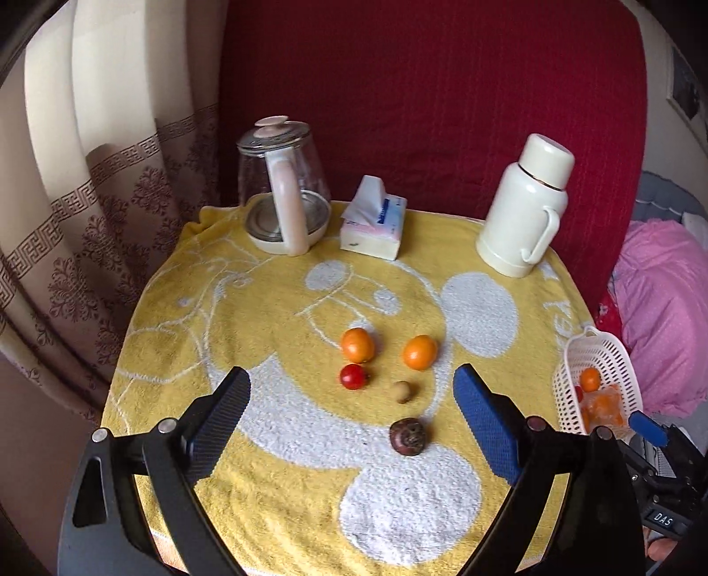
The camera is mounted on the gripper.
**Question:** If a fog effect that thickens with distance were added to this image, which of the small tan fruit at pixel x=403, y=391 or the tissue pack would stay more clearly visible?
**Answer:** the small tan fruit

**Question:** Which of the white thermos or the tissue pack could be slid left, as the camera sees it, without getting any closer to the other?
**Answer:** the tissue pack

**Question:** Would an on-camera flash light the tissue pack more strongly than the dark brown fruit at pixel x=408, y=437?
**Answer:** no

**Question:** Turn this picture upside down. Is the white thermos then on the right or left of the red tomato at pixel x=354, y=377?
**Answer:** left

